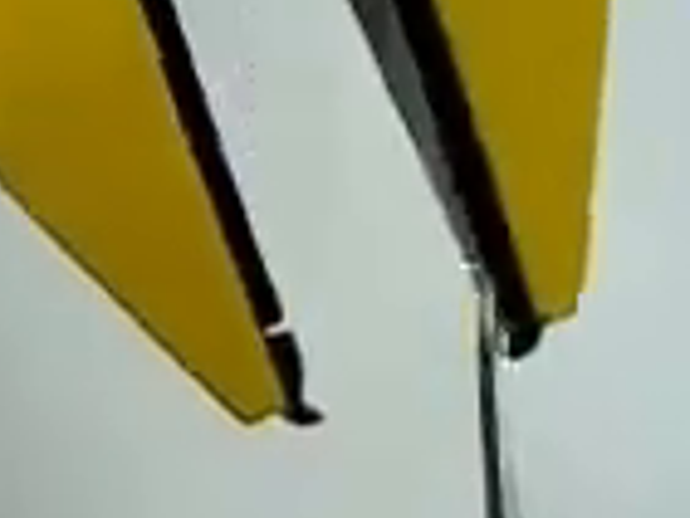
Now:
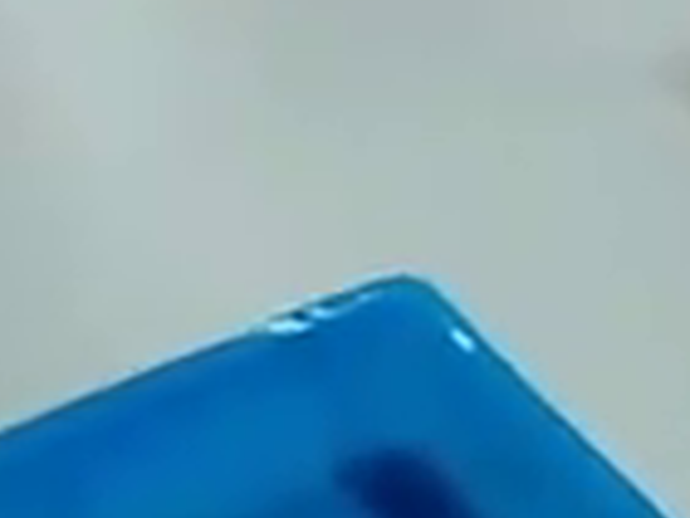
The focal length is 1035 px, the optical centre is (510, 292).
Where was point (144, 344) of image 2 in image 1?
out of view
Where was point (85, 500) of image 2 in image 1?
out of view
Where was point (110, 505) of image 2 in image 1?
out of view
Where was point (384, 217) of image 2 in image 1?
out of view
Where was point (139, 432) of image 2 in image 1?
out of view
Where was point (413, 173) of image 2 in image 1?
out of view
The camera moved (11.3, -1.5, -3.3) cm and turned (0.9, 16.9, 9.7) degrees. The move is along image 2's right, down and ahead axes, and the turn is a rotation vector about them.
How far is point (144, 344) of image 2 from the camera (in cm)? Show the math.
In image 1: out of view, so can't triangulate
Estimated depth ≈ 29.3 cm
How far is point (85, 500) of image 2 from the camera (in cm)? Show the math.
In image 1: out of view, so can't triangulate
Estimated depth ≈ 20.7 cm
